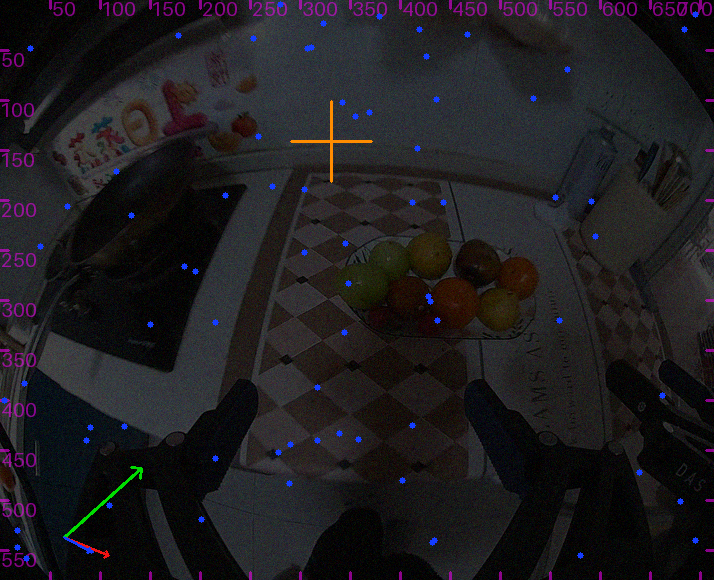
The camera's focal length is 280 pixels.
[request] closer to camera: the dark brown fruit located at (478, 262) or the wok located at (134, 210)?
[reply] the dark brown fruit
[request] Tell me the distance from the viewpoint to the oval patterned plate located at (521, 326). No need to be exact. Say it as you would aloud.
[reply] thirty-two centimetres
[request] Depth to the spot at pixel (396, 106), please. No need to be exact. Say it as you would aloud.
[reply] forty-two centimetres
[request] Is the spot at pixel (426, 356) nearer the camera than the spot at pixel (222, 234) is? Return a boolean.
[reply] true
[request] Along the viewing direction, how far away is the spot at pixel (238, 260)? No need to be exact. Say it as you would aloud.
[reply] forty-one centimetres
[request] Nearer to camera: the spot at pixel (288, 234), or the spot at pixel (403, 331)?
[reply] the spot at pixel (403, 331)
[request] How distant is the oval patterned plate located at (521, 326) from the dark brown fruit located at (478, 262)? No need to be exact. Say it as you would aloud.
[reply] eleven centimetres
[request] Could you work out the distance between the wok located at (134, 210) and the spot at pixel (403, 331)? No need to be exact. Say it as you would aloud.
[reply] fifty-seven centimetres
